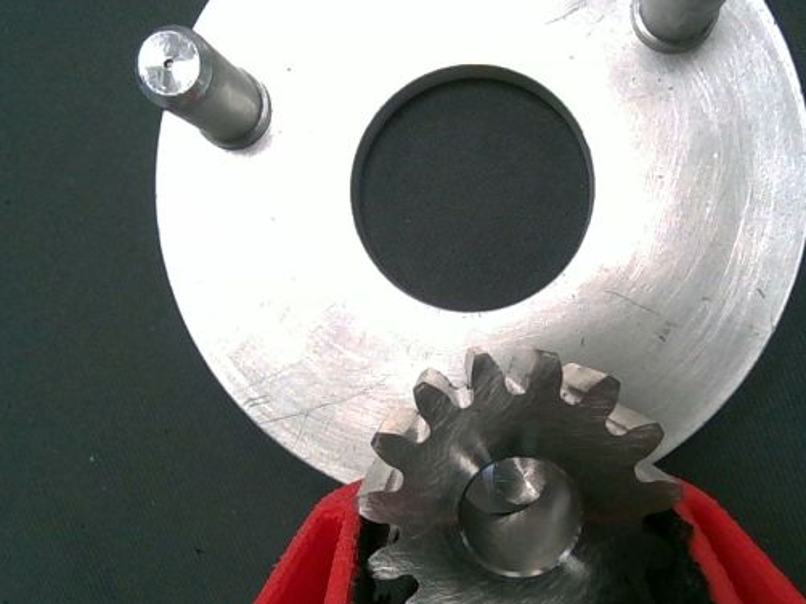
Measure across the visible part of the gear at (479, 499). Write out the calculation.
Actual span ~ 3.8 cm
Endpoints: (374, 463), (653, 559)
Apparent span = sqrt((653 - 374)**2 + (559 - 463)**2) = 295 px
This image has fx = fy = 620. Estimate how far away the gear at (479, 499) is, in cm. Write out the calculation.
Distance from the camera = focal length * actual span / apparent span = 620 * 3.8 / 295 = 8.0 cm
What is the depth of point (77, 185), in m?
0.14
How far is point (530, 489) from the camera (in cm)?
8.2
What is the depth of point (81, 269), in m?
0.14
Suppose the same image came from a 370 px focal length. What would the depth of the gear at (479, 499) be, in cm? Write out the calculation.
Distance from the camera = focal length * actual span / apparent span = 370 * 3.8 / 295 = 4.8 cm
